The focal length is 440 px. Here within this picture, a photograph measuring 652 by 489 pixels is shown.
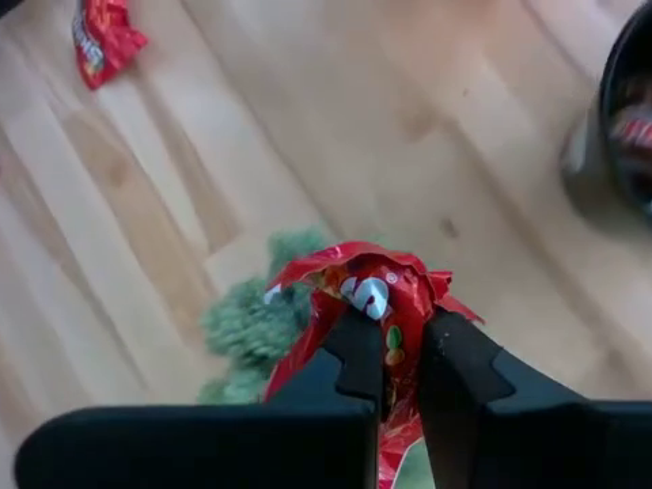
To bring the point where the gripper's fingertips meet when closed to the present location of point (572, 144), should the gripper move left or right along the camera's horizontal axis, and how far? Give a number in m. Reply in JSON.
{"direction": "right", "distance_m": 0.133}

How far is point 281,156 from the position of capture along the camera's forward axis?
1.133 feet

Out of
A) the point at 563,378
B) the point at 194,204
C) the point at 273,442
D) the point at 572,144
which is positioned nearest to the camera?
the point at 273,442

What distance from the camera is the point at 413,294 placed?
0.301 feet

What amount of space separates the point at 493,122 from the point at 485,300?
0.13 metres

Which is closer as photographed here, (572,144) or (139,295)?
(572,144)

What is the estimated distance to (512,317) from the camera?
302mm

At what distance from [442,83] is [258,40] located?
0.489 ft

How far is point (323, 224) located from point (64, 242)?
0.710ft

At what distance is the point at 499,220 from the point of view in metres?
0.31

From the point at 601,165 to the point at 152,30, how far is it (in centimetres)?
35.3

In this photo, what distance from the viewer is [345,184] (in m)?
0.33

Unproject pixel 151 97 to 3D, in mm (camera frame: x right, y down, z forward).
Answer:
(-141, -120, 372)

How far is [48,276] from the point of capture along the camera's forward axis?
38.1cm

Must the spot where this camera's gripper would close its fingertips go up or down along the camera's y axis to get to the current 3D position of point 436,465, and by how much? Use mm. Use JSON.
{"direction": "down", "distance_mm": 22}

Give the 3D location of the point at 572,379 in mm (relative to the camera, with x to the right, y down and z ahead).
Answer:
(170, 93, 291)

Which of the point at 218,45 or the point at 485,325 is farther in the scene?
the point at 218,45

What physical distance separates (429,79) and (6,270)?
377 millimetres

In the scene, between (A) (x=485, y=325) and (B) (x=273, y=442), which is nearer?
(B) (x=273, y=442)

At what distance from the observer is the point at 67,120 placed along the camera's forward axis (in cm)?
38.7

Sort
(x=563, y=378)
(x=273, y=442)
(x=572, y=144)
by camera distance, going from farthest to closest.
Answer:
(x=563, y=378) > (x=572, y=144) > (x=273, y=442)

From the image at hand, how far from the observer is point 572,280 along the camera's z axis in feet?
0.97

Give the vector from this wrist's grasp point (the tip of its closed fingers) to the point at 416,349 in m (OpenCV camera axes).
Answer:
(-0.002, 0.003, -0.019)

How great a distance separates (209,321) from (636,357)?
0.28 metres

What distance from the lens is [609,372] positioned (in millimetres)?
286

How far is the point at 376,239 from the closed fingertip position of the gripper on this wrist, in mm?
219

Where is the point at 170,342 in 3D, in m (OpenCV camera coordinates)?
(-0.119, 0.076, 0.355)
